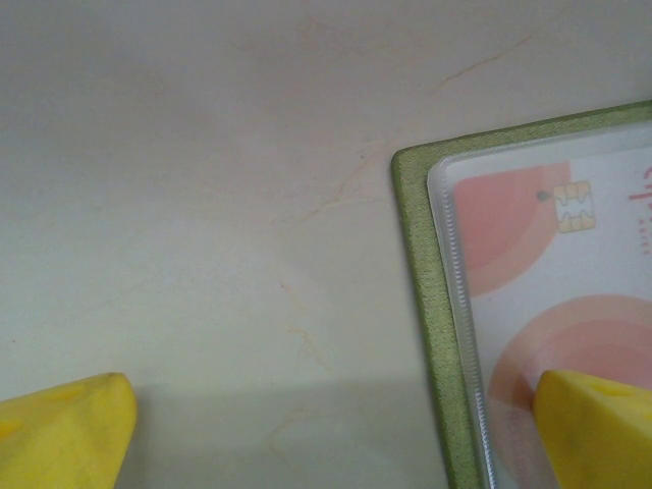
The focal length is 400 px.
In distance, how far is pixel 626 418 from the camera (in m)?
0.07

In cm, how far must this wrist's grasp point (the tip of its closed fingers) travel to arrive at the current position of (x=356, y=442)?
2.3

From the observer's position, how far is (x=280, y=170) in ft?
0.35

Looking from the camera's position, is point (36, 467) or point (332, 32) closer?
point (36, 467)

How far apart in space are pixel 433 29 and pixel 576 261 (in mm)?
69

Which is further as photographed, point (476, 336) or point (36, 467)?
point (476, 336)

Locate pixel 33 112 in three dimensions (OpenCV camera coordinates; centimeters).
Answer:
(-7.9, -3.5, 10.7)

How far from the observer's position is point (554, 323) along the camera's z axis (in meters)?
0.09

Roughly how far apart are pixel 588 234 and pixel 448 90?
5.0 cm

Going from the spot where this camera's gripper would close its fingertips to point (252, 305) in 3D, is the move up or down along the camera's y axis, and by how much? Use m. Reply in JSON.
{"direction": "up", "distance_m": 0.019}

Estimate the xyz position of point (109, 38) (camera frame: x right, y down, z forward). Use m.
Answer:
(-0.058, -0.055, 0.106)

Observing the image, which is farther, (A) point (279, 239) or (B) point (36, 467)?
(A) point (279, 239)

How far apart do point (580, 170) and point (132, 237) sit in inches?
4.51

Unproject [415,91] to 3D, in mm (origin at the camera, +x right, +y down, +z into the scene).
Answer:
(23, -40, 105)

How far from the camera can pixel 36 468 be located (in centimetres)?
6.5

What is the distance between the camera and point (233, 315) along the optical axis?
10.6cm

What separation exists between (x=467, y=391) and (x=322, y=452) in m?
0.04

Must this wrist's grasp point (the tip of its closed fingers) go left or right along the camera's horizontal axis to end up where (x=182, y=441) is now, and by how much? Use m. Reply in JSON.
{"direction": "left", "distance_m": 0.040}

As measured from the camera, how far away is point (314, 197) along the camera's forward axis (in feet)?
0.35

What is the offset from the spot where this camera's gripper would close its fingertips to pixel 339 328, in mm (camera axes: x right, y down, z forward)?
(2, -13, 12)

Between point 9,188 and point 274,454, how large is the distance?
10.1 cm

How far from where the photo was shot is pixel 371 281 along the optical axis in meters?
0.11

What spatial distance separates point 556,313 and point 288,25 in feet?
0.33

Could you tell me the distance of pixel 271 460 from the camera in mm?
107

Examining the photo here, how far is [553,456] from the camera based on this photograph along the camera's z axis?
87 millimetres
